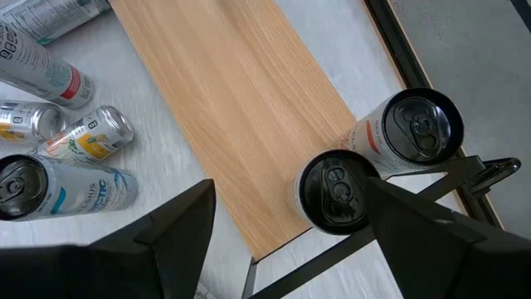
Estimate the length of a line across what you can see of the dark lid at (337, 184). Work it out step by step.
True size: about 5.3 cm
Edges: (327, 231), (346, 150)
Size in pixels = sqrt((346 - 327)^2 + (231 - 150)^2) = 83 px
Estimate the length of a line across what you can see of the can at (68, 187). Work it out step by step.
True size: about 4.8 cm
Edges: (68, 162), (68, 214)
Size in pixels = 214 - 162 = 52 px
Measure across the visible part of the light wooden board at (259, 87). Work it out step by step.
True size: about 19.0 cm
Edges: (184, 130), (311, 58)
Size in pixels = sqrt((311 - 184)^2 + (130 - 58)^2) = 146 px
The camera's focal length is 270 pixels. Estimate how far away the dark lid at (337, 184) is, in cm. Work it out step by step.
Distance from the camera = focal length * true size / size in pixels = 270 * 5.3 / 83 = 17.2 cm
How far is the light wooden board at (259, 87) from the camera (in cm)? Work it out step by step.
Distance from the camera = focal length * true size / size in pixels = 270 * 19.0 / 146 = 35.1 cm
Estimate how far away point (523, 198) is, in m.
1.156
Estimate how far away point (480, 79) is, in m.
1.260
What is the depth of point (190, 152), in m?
0.380
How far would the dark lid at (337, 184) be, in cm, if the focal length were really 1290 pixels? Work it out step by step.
Distance from the camera = focal length * true size / size in pixels = 1290 * 5.3 / 83 = 82.4 cm
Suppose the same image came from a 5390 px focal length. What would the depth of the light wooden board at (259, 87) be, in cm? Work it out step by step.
Distance from the camera = focal length * true size / size in pixels = 5390 * 19.0 / 146 = 701.4 cm
